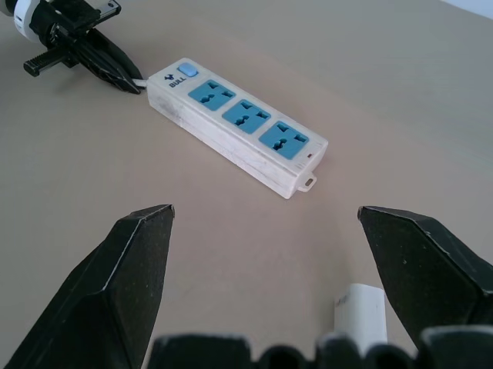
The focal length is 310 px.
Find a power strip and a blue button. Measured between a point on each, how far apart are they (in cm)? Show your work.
Power strip: pixel (269, 145), depth: about 26.3 cm
Blue button: pixel (186, 68), depth: about 29.7 cm
Offset in the image plane: about 11.2 cm
Depth offset = 29.7 - 26.3 = 3.4 cm
Distance = sqrt(offset in the image plane^2 + depth offset^2) = sqrt(11.2^2 + 3.4^2) = 11.7 cm
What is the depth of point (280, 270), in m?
0.246
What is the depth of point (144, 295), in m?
0.074
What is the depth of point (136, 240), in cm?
7.1
